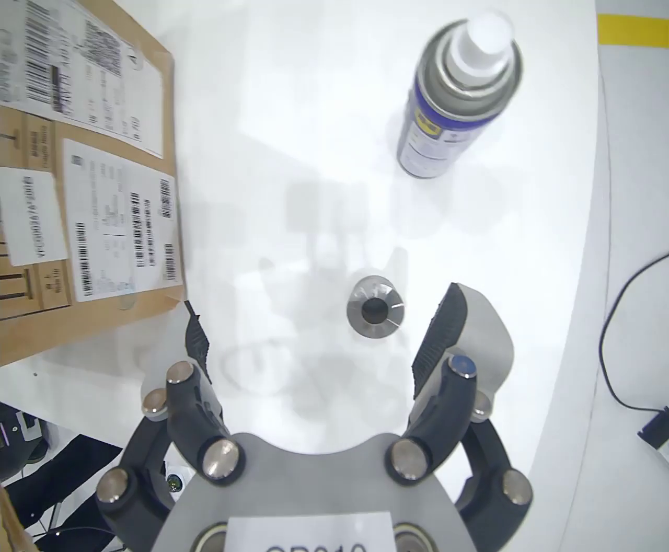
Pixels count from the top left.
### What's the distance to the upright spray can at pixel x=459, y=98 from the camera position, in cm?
9.9cm

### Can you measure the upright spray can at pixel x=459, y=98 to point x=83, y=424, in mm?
507mm

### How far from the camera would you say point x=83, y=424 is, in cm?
30.7cm

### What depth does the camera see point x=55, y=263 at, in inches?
5.4in

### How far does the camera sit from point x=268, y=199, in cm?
22.4cm

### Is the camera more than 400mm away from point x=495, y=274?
no

